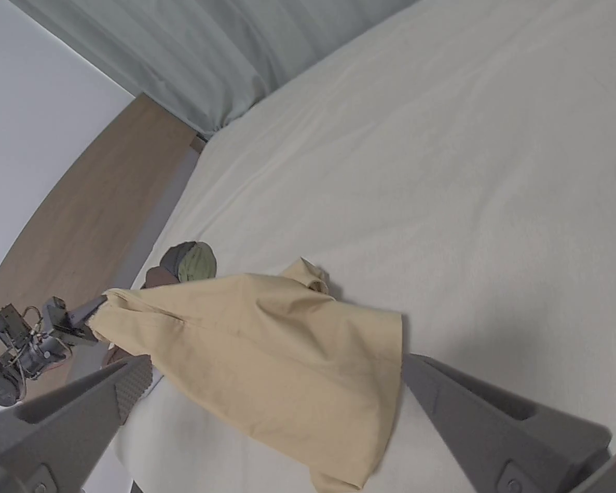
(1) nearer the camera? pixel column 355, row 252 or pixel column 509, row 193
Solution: pixel column 509, row 193
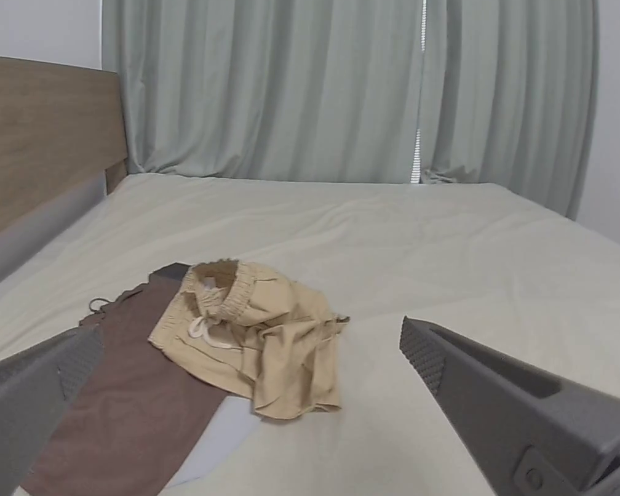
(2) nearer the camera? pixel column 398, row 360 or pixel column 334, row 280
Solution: pixel column 398, row 360
